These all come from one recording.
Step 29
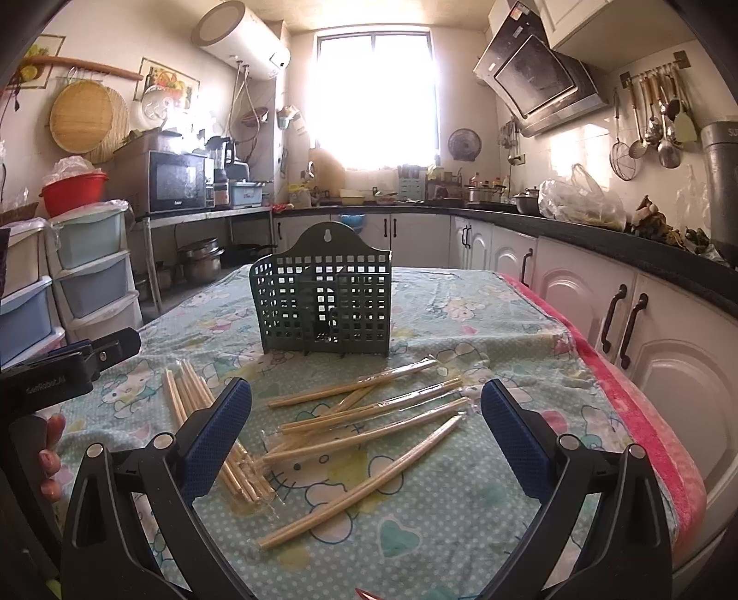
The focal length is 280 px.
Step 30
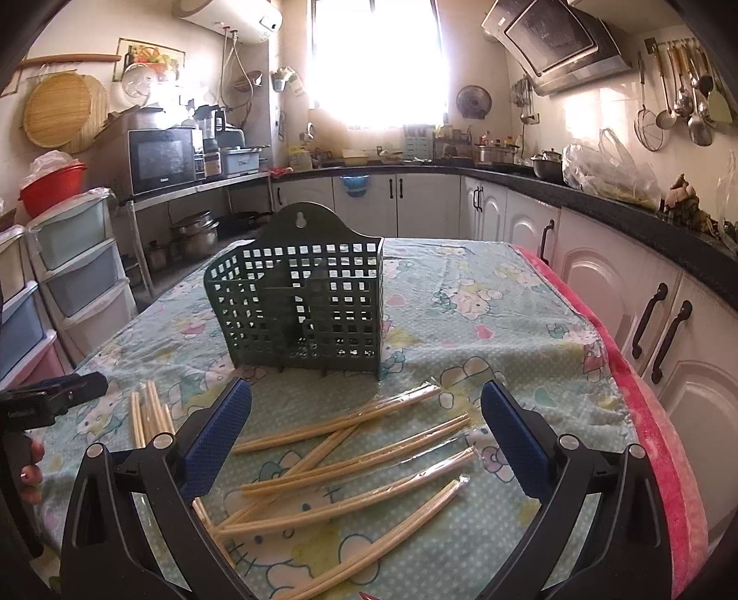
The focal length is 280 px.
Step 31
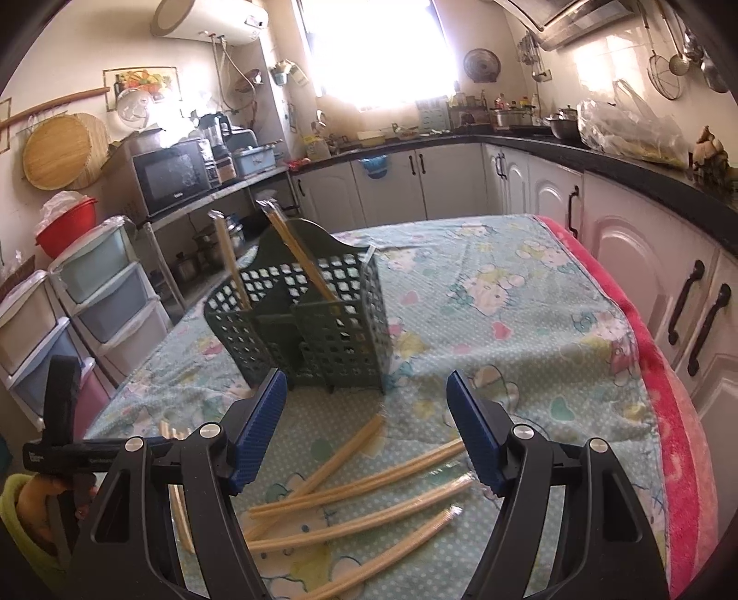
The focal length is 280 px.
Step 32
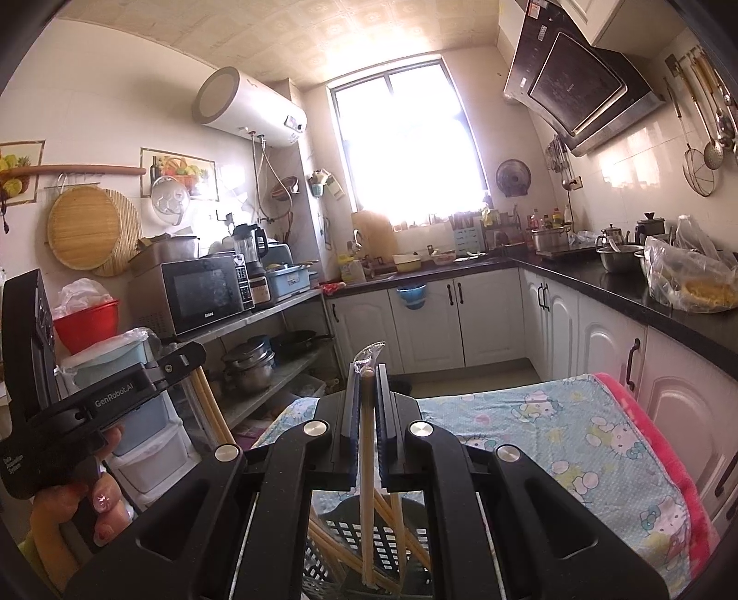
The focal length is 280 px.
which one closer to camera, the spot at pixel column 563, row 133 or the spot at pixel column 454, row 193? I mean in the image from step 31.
The spot at pixel column 563, row 133
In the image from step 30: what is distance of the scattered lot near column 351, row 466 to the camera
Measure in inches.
~7.2 in
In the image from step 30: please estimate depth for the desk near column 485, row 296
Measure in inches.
~16.4 in
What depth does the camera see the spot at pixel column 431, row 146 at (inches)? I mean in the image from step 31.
~58.5 in
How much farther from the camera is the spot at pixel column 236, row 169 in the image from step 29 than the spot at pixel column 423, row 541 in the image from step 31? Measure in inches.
59.8 in
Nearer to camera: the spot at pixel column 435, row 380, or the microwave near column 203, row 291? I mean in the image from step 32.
The microwave near column 203, row 291
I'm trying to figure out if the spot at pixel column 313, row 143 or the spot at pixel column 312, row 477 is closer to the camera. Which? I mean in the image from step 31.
The spot at pixel column 312, row 477
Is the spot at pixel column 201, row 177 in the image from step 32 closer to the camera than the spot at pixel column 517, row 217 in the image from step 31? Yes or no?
No
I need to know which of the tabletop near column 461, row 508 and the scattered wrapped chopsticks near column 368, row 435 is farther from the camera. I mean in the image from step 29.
The scattered wrapped chopsticks
